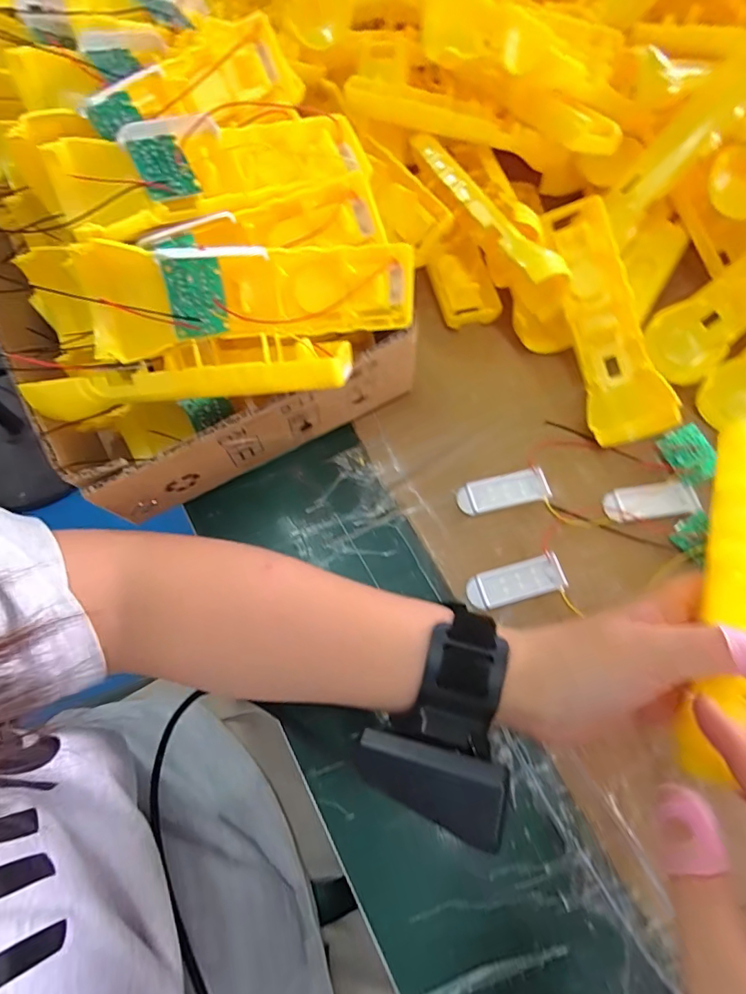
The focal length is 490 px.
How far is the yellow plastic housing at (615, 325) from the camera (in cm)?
32.7
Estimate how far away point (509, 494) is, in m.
0.314
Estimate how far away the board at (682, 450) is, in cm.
31.9
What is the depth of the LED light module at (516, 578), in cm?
29.5
